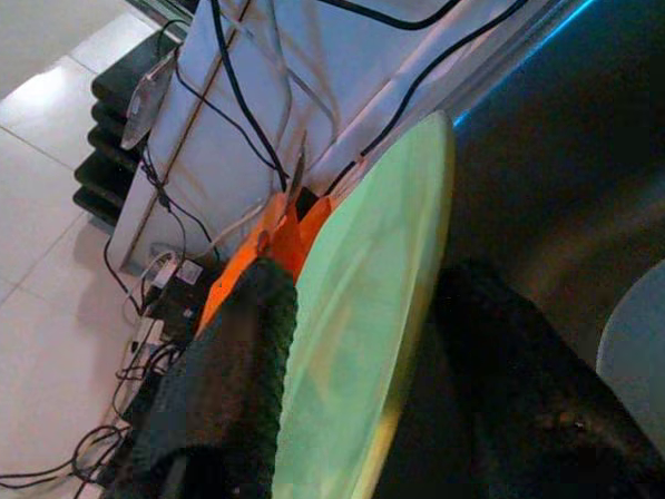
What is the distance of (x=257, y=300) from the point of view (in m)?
0.080

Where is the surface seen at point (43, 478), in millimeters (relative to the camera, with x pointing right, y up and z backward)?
(-449, -357, -689)

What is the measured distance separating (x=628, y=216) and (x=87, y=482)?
0.799m

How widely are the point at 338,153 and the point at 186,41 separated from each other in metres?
0.209

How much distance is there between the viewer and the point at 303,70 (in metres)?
0.485

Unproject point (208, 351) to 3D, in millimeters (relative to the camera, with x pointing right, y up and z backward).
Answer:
(-19, -16, -68)

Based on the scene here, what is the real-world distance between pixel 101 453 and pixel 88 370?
0.148 m

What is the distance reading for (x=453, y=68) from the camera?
0.418 meters

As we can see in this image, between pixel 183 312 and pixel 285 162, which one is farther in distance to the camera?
pixel 183 312

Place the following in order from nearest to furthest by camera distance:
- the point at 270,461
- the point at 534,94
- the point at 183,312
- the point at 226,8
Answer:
the point at 270,461 → the point at 534,94 → the point at 226,8 → the point at 183,312

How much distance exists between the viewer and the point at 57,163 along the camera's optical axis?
0.920 meters

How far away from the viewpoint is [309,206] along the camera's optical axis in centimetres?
57.1

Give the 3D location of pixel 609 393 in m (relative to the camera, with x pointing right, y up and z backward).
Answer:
(0.039, -0.021, -0.063)

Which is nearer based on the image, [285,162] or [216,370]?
[216,370]

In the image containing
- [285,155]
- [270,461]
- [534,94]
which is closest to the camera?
[270,461]

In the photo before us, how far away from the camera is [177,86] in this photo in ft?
1.698

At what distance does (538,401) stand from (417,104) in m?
0.437

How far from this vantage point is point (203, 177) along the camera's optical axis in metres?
0.648

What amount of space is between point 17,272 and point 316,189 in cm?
60.5

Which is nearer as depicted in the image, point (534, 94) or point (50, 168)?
point (534, 94)

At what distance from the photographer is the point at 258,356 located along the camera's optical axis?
0.224ft

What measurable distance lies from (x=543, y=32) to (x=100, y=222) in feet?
2.848

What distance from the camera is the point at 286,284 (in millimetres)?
91
